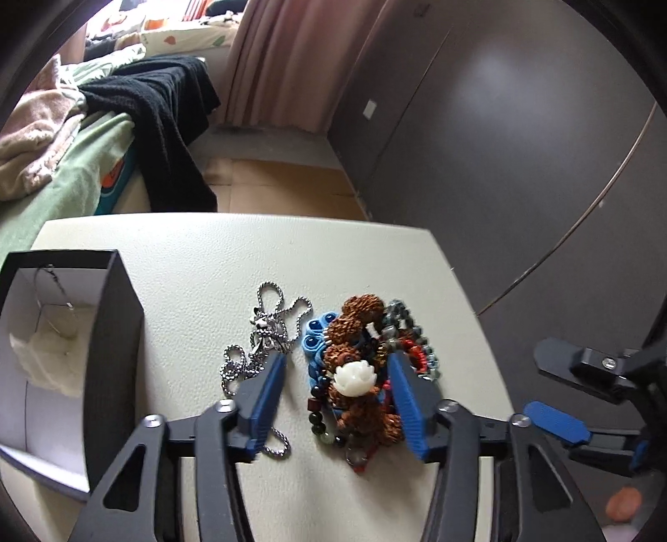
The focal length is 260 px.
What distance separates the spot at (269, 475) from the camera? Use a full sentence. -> From where the picture was taken, the spot at (269, 475) is about 10.5cm away.
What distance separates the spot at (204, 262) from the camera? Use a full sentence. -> From where the picture was taken, the spot at (204, 262) is about 16.5cm away.
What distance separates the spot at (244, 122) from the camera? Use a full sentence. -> From where the picture was taken, the spot at (244, 122) is about 113.1cm away.
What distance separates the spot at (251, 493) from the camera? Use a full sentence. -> From where the picture was taken, the spot at (251, 493) is about 9.6cm away.
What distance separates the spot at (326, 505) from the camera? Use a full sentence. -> From where the picture was taken, the spot at (326, 505) is about 10.3cm away.
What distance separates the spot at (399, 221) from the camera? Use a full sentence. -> From where the picture was taken, the spot at (399, 221) is about 84.3cm away.
